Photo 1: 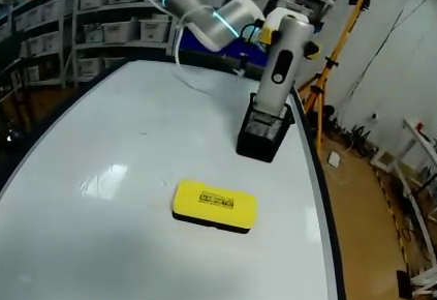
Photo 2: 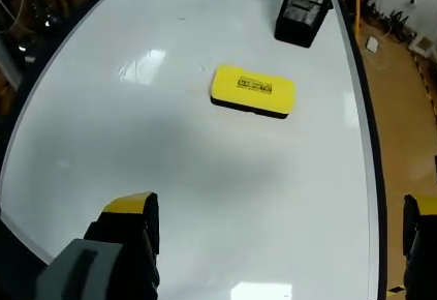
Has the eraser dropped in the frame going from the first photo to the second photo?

no

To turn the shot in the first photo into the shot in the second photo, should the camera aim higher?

no

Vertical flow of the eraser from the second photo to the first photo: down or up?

down

